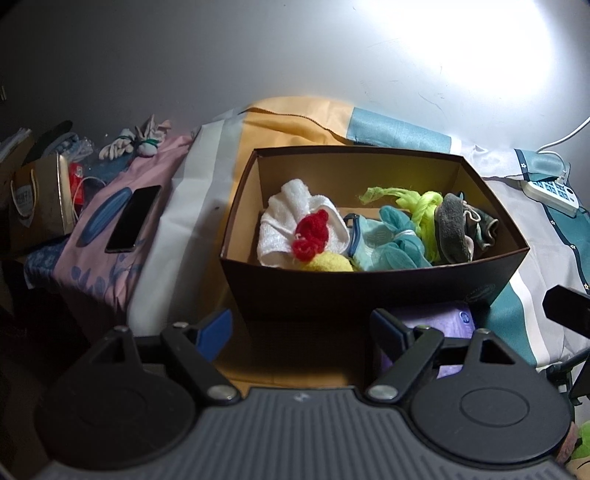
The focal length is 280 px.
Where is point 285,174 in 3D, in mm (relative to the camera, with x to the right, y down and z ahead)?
(-28, -105, 395)

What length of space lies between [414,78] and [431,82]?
0.040 metres

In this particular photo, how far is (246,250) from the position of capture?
12.90 inches

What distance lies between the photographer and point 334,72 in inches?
19.92

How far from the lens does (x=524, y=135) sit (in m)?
0.482

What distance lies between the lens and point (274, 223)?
1.186ft

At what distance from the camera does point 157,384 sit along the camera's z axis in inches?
2.12

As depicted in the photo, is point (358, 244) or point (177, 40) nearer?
point (358, 244)

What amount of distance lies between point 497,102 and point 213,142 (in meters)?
0.638

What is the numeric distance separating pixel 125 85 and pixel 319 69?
0.543 metres

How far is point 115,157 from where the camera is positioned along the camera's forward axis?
1.941 ft

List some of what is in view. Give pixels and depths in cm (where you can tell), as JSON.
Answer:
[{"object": "grey sock", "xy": [455, 229], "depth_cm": 28.1}, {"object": "striped bedsheet", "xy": [545, 259]}, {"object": "black phone", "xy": [133, 219], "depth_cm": 45.2}, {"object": "wall", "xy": [184, 55], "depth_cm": 49.7}, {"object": "dark cardboard box", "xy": [368, 292], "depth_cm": 23.5}, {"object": "pink patterned cloth", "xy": [106, 259], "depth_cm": 40.2}]

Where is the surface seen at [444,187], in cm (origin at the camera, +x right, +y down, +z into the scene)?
(23.1, -9.5, 40.3)

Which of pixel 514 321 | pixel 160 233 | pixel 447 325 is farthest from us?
pixel 160 233

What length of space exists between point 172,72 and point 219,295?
578 mm

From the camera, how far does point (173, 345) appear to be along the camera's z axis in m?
0.083

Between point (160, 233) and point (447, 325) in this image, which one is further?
point (160, 233)

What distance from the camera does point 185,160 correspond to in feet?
1.518
